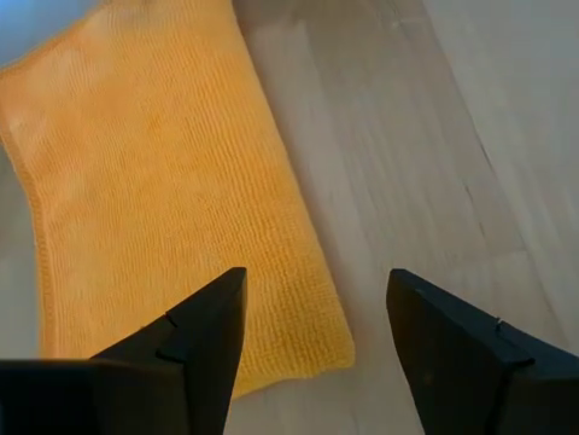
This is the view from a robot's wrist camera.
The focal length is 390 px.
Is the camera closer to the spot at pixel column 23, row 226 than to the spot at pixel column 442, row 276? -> no
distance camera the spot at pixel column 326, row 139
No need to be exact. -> Looks like 157 mm.
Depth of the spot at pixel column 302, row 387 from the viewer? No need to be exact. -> I'd say 139 mm.
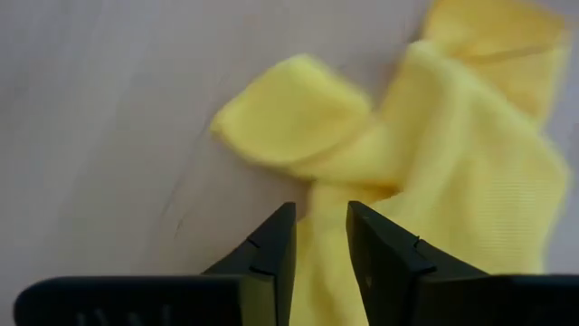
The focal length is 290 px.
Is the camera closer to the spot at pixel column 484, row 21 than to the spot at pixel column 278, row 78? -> no
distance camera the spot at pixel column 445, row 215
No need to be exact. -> Looks like 150 mm.
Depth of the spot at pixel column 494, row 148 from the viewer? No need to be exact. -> I'd say 156 mm.
